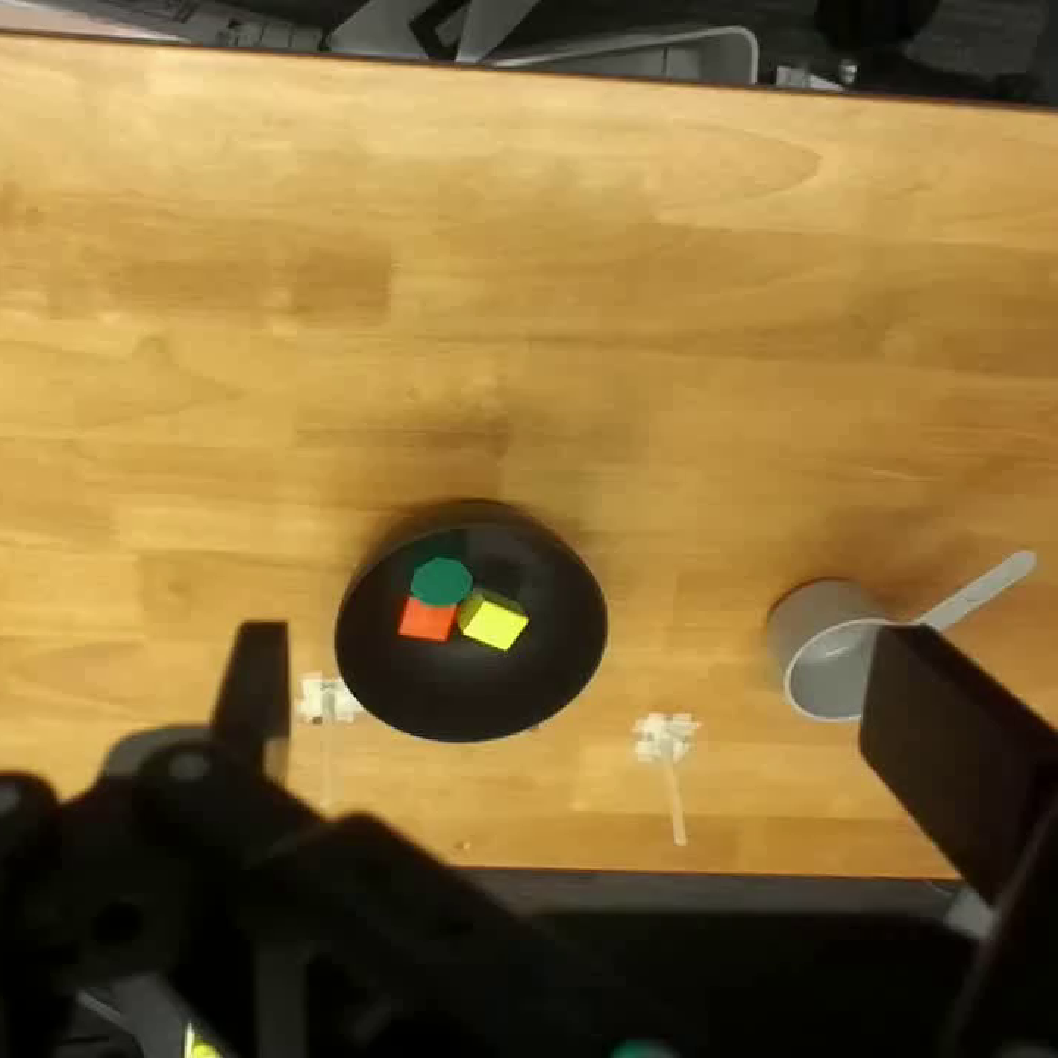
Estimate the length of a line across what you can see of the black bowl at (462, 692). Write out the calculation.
True size ≈ 16.9 cm
Edge pixels: (377, 553), (563, 706)
Apparent size = sqrt((563 - 377)^2 + (706 - 553)^2) = 241 px
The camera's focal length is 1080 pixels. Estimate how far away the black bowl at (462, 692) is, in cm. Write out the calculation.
Distance from the camera = focal length * true size / apparent size = 1080 * 16.9 / 241 = 75.7 cm
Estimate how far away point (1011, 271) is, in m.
0.619
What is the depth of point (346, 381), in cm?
64.5
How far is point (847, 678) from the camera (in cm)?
74.4
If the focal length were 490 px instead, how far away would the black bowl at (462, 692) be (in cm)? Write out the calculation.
Distance from the camera = focal length * true size / apparent size = 490 * 16.9 / 241 = 34.4 cm
